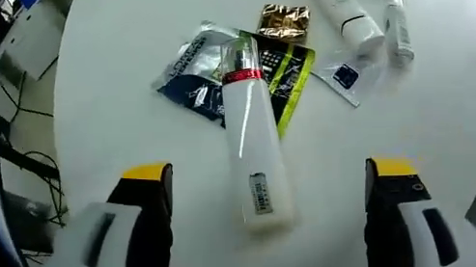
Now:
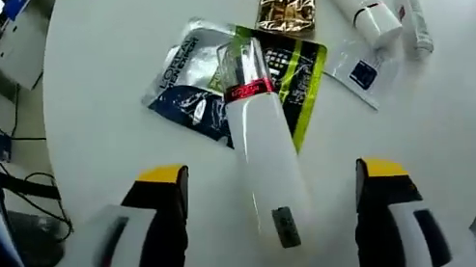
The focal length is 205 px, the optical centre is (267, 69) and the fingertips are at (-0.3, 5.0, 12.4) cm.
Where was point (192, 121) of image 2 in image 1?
[194, 104]
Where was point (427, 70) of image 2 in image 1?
[409, 76]
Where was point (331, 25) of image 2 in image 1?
[322, 34]
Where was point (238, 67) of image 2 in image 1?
[238, 61]
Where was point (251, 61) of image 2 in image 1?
[248, 56]
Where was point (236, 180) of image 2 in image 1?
[224, 161]
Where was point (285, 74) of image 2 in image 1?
[276, 72]
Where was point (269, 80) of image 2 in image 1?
[260, 71]
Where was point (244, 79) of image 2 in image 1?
[239, 68]
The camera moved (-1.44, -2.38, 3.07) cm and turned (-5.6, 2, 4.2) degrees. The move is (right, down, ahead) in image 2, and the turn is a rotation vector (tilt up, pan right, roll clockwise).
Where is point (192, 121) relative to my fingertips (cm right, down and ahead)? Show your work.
Same point in image 1: (194, 104)
Lens distortion: small
With the camera's turn undone = (194, 104) rotated by (5.6, -2, -4.2) degrees = (189, 89)
Shift in y = 89 - 121 = -32 px
Pixels from centre = 89 - 69 = 20 px
Depth = (focal length · move down - pixels from centre · move ahead) / shift = (205 · (-2.38) - 20 · 3.07) / (-32) = (-487.9 - 61.4) / (-32) = -549.3 / (-32) = 17.2 cm
Right of the camera ≈ -6.7 cm
Down from the camera ≈ 4.7 cm
Offset = (right, down, depth) - fingertips = (-6.7, 4.7, 17.2) - (-0.3, 5.0, 12.4) = (-6.4, -0.3, 4.8) cm
Would the fingertips close on that exact spot? no
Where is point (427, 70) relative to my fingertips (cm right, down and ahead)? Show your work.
Same point in image 1: (409, 76)
Lens distortion: too large to triangulate
Estimated depth ≈ 17.5 cm
Right of the camera ≈ 17.7 cm
Down from the camera ≈ 0.1 cm
Offset = (right, down, depth) - fingertips = (17.7, 0.1, 17.5) - (-0.3, 5.0, 12.4) = (18.0, -4.9, 5.1) cm
Would the fingertips close on that exact spot? no
